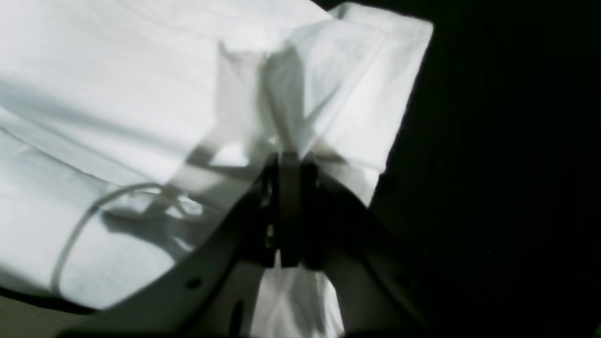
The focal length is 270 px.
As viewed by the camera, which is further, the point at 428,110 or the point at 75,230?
the point at 428,110

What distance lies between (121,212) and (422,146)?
0.21 metres

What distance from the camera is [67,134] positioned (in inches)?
4.96

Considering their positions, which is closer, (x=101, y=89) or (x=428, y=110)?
(x=101, y=89)

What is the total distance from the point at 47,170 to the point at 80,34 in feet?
0.23

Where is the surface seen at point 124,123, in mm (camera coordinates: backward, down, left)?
(-123, -21, 82)

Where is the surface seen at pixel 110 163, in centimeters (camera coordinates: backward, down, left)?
(-12.8, -0.3, 9.2)

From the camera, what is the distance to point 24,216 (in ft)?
0.42

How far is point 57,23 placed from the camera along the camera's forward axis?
12.3 centimetres

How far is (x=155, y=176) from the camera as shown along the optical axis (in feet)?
0.43

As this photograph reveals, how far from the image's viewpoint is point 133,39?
13.5 centimetres

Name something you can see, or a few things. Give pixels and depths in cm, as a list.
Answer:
- t-shirt (130, 115): 12.4 cm

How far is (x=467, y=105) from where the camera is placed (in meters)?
0.23

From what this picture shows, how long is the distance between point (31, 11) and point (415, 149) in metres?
0.25

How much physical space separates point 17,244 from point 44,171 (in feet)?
0.12

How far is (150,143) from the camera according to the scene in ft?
0.42

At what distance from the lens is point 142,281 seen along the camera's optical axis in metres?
0.14
